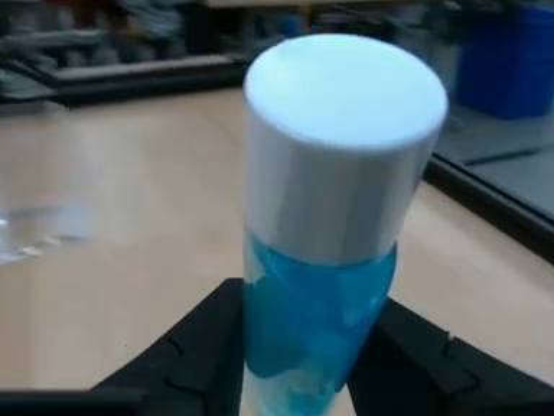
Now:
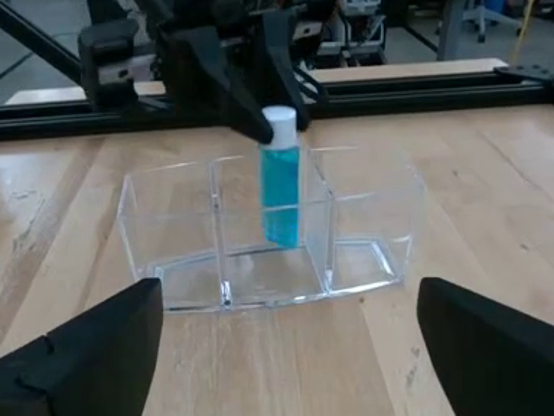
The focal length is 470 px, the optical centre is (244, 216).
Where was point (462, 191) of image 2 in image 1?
[173, 156]
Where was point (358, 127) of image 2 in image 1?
[93, 114]
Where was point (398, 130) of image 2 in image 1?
[132, 113]
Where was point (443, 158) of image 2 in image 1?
[166, 132]
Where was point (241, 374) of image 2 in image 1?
out of view
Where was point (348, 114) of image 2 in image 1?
[86, 103]
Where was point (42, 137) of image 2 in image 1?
out of view
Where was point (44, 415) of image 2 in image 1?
on the gripper
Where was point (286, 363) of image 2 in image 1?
out of view
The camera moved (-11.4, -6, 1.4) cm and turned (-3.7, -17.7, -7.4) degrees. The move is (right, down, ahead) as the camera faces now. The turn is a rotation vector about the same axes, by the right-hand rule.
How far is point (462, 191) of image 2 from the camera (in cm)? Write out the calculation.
In image 1: (173, 156)
Lens distortion: small
With the camera's turn undone = (173, 156) rotated by (3.7, 17.7, 7.4) degrees = (330, 125)
Parallax in x = 330 - 462 = -132 px
Pixels from centre = 330 - 244 = 86 px
Depth = (focal length × move right - pixels from centre × move ahead) / parallax = (470 × (-11.4) - 86 × 1.4) / (-132) = (-5358 - 120.4) / (-132) = -5478.4 / (-132) = 41.5 cm
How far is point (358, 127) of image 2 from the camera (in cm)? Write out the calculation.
In image 1: (93, 114)
Lens distortion: small
With the camera's turn undone = (93, 114) rotated by (3.7, 17.7, 7.4) degrees = (257, 78)
Parallax in x = 257 - 358 = -101 px
Pixels from centre = 257 - 244 = 13 px
Depth = (focal length × move right - pixels from centre × move ahead) / parallax = (470 × (-11.4) - 13 × 1.4) / (-101) = (-5358 - 18.2) / (-101) = -5376.2 / (-101) = 53.2 cm
